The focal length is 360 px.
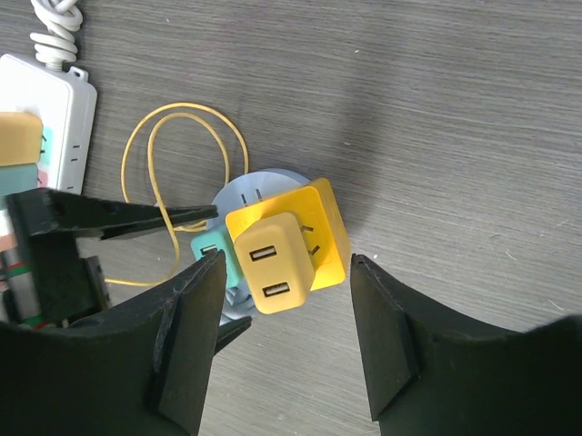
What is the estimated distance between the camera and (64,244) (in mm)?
180

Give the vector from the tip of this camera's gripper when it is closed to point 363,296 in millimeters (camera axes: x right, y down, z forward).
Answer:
(26, 8, -34)

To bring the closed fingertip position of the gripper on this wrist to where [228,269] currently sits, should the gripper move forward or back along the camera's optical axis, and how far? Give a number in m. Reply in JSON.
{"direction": "forward", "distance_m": 0.084}

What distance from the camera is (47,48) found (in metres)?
0.290

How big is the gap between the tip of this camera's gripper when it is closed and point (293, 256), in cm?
1.4

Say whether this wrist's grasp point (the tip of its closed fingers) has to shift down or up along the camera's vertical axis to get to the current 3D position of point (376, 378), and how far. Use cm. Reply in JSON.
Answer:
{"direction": "down", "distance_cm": 2.6}

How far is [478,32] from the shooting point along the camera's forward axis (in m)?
0.225

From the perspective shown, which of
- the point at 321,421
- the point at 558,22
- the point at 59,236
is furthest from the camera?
the point at 321,421

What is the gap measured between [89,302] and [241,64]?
19.8 cm

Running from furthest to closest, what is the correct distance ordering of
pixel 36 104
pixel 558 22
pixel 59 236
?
pixel 36 104 → pixel 558 22 → pixel 59 236

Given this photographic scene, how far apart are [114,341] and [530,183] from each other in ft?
0.874

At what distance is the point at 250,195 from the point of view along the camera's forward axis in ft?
0.884

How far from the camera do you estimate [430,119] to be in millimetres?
247

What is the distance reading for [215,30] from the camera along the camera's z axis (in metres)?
0.274

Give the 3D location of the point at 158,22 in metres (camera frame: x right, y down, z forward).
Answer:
(-0.108, -0.158, 0.285)

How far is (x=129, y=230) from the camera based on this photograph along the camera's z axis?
0.208m

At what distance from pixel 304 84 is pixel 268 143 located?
0.173ft

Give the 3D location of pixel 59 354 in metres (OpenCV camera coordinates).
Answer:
(-0.031, 0.018, 0.047)

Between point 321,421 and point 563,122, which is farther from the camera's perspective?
point 321,421

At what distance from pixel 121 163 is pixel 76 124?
0.048 m

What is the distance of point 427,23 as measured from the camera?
232 mm

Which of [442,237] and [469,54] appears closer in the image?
[469,54]

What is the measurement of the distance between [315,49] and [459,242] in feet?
0.581

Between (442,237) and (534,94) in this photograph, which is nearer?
(534,94)

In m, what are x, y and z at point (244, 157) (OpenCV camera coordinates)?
(-0.040, -0.050, 0.295)

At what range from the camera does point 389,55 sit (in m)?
0.244

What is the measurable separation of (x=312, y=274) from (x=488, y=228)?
15.2 cm
